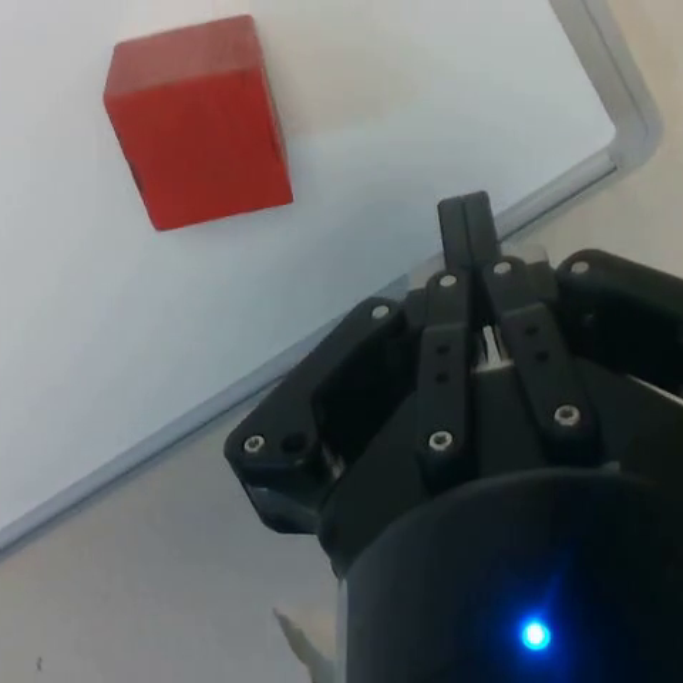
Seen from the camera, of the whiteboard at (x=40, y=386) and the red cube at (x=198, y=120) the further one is the whiteboard.
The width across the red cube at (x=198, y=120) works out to two inches.
